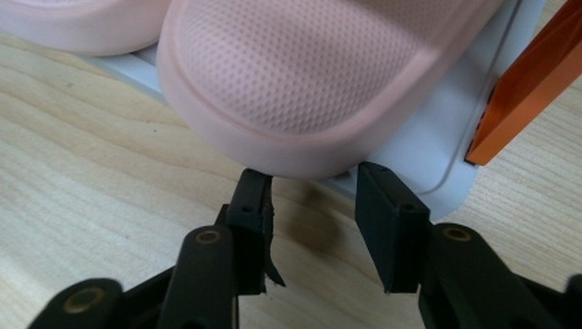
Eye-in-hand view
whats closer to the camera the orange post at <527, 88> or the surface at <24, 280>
orange post at <527, 88>
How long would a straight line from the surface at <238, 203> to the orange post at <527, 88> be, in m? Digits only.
0.097
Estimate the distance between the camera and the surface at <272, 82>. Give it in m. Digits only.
0.080
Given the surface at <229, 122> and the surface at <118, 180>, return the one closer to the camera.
surface at <229, 122>
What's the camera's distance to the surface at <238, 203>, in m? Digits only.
0.073
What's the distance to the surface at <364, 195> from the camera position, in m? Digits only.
0.086
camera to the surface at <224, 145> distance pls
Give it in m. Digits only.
0.090
